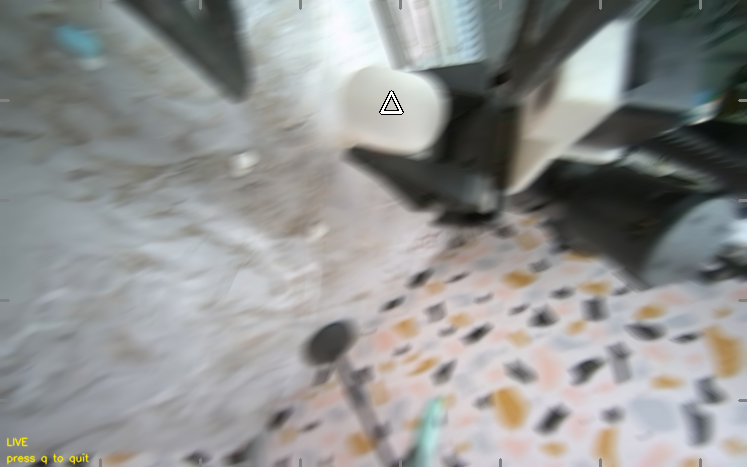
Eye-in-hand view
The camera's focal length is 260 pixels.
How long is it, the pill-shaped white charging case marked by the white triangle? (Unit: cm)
6

